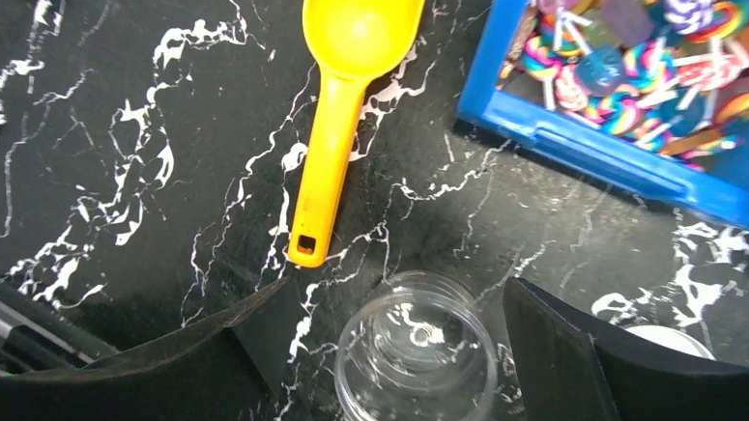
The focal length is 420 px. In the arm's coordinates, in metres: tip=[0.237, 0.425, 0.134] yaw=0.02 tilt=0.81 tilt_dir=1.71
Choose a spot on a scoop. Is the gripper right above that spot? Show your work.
Scoop: at (358, 29)
Going straight down, the gripper lands at: (424, 251)
Gap right in the picture ≈ -0.032 m
Gap up in the picture ≈ 0.122 m
Picture right, in the arm's axes = (cos(yaw), sin(yaw)) = (cos(0.02), sin(0.02)) = (1.000, 0.020)
Picture up, in the arm's axes = (-sin(yaw), cos(yaw)) = (-0.020, 1.000)
Move = gap right × picture right + gap up × picture up = -0.032 × (1.000, 0.020) + 0.122 × (-0.020, 1.000) = (-0.034, 0.121) m
Goal = tip + move = (0.237, 0.425) + (-0.034, 0.121) = (0.203, 0.546) m
Distance to move = √((-0.034)² + 0.121²) = 0.126 m
Lined up (within 0.02 m)? 0.126 ≥ 0.02, so no
